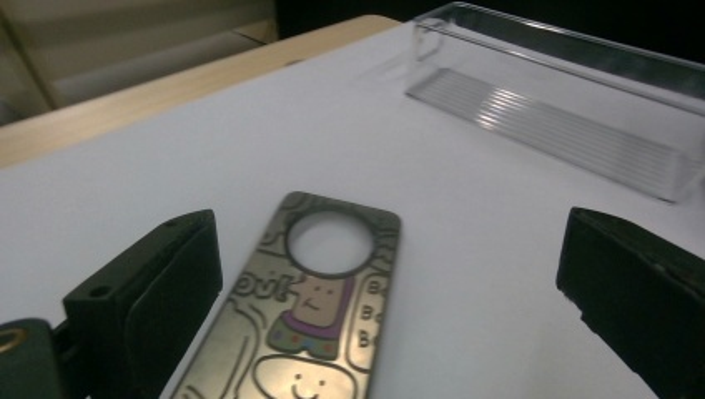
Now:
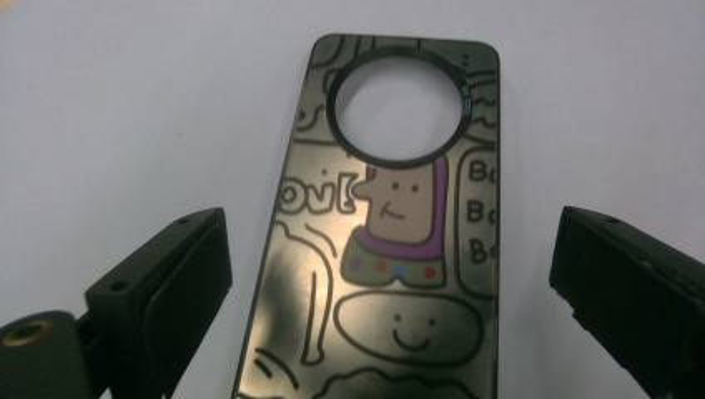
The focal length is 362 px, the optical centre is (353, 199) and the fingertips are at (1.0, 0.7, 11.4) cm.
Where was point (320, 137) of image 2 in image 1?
[275, 250]
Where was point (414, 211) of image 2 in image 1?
[326, 306]
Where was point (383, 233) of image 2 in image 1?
[302, 317]
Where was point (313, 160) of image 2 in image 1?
[266, 264]
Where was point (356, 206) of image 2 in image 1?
[288, 297]
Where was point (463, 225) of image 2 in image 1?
[357, 320]
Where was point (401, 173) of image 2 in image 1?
[323, 281]
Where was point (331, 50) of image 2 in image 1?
[296, 201]
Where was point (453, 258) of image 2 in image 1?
[345, 341]
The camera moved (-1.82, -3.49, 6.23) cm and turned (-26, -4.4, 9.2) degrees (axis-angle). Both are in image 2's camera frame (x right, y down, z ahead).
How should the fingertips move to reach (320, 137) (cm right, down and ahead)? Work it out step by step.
In image 1: (275, 250)
Lens distortion: small
Corrected for the turn = (275, 250) rotated by (26, 4.4, -9.2) degrees = (298, 93)
Disparity in y = 93 − 137 = -44 px
Pixels from centre = 93 − 199 = -106 px
Depth = (focal length × move down − pixels from centre × move ahead) ÷ disparity = (362 × (-3.49) − (-106) × 6.23) ÷ (-44) = (-1263.38 − (-660.38)) ÷ (-44) = -603 ÷ (-44) = 13.7 cm
Right of the camera = (x − centre x) × depth ÷ focal length = (320 − 353) × 13.7 ÷ 362 = -1.2 cm
Down from the camera = (y − centre y) × depth ÷ focal length = (137 − 199) × 13.7 ÷ 362 = -2.3 cm
Offset = (right, down, depth) − fingertips = (-1.2, -2.3, 13.7) − (1.0, 0.7, 11.4) = (-2.2, -3.0, 2.3) cm
If I closed now, would that point be between the fingertips? no
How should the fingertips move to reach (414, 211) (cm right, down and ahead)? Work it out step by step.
In image 1: (326, 306)
Lens distortion: small
Corrected for the turn = (326, 306) rotated by (26, 4.4, -9.2) degrees = (358, 139)
Disparity in y = 139 − 211 = -72 px
Pixels from centre = 139 − 199 = -60 px
Depth = (focal length × move down − pixels from centre × move ahead) ÷ disparity = (362 × (-3.49) − (-60) × 6.23) ÷ (-72) = (-1263.38 − (-373.8)) ÷ (-72) = -889.58 ÷ (-72) = 12.4 cm
Right of the camera = (x − centre x) × depth ÷ focal length = (414 − 353) × 12.4 ÷ 362 = 2.1 cm
Down from the camera = (y − centre y) × depth ÷ focal length = (211 − 199) × 12.4 ÷ 362 = 0.4 cm
Offset = (right, down, depth) − fingertips = (2.1, 0.4, 12.4) − (1.0, 0.7, 11.4) = (1.1, -0.3, 1.0) cm
If I closed now, would that point be between the fingertips? maybe
